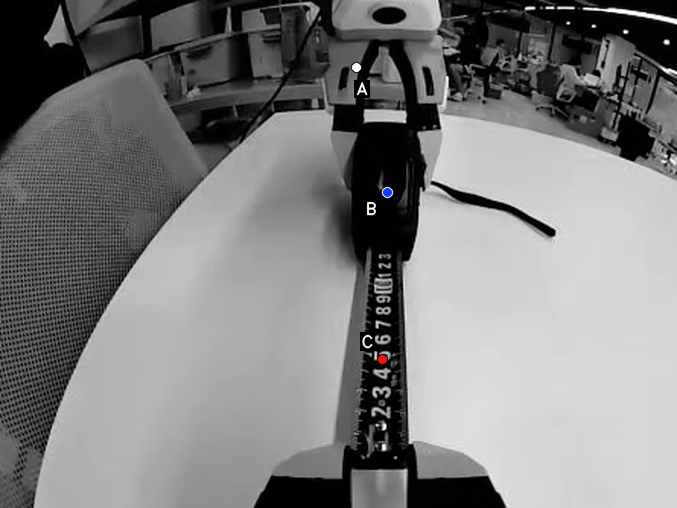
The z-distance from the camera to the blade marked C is 14.6 cm.
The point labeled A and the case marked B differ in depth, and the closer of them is the case marked B.
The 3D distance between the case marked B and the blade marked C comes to 10.0 cm.
